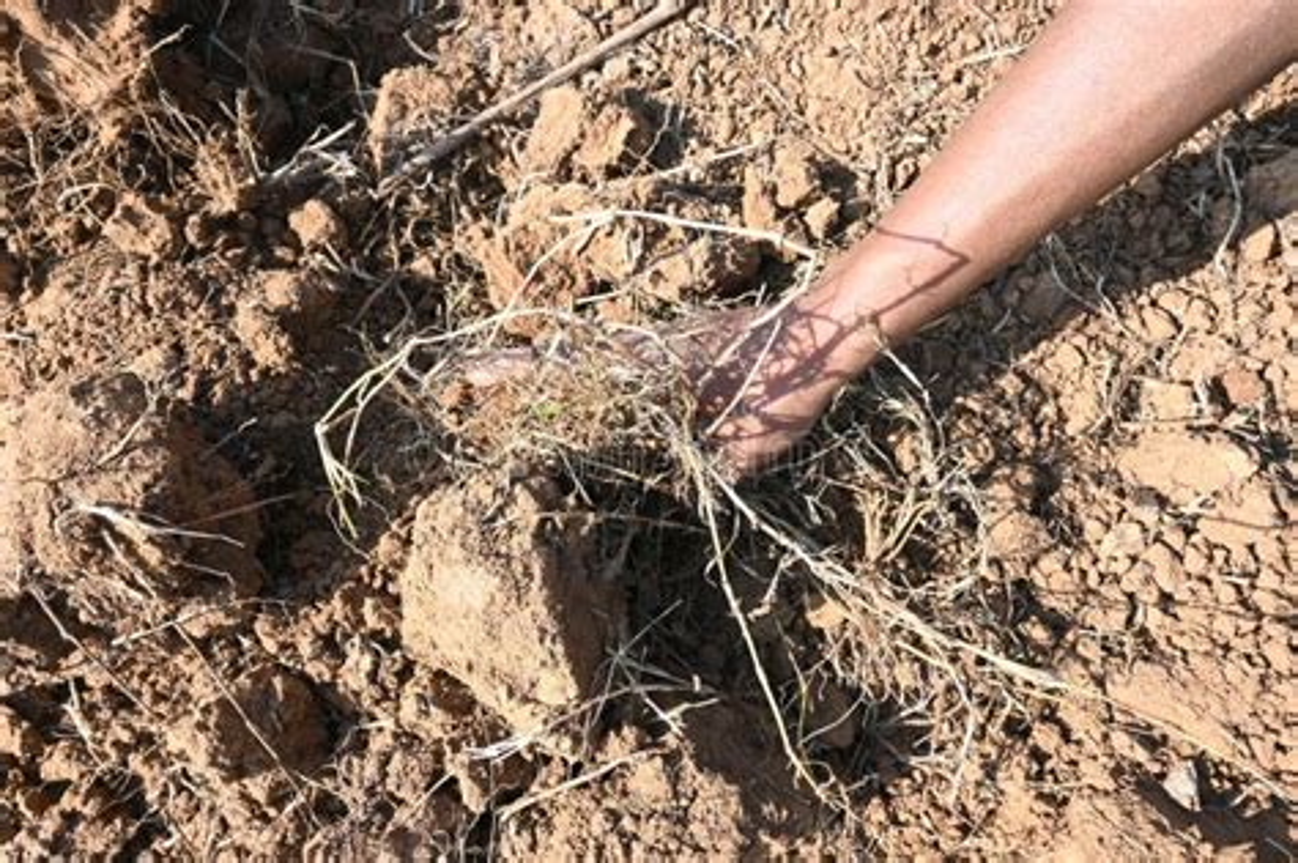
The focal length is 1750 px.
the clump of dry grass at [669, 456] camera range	30.6 in
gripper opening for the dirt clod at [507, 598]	3.4 in
